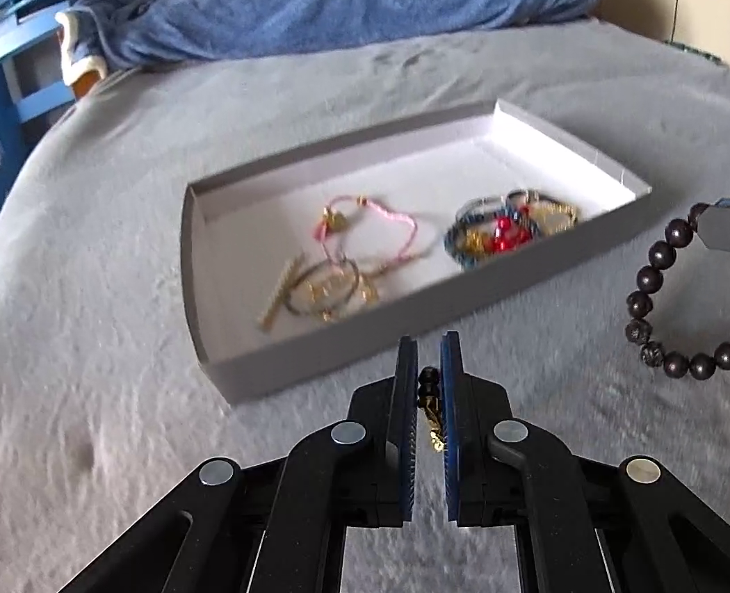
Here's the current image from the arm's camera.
From where the picture was taken, point 117,245 is about 324 mm away.
From where the picture was taken, point 612,359 is about 191 mm away.
From where the picture was taken, point 478,367 is about 204 mm away.
From where the picture was taken, point 329,116 is about 471 mm away.
From where the picture was taken, point 172,327 is about 252 mm away.
From where the picture was taken, point 435,325 is about 221 mm away.
Along the camera's viewing axis, point 527,74 is 527 mm out.
The Euclidean distance from point 612,359 to point 478,367 measures 71 mm.
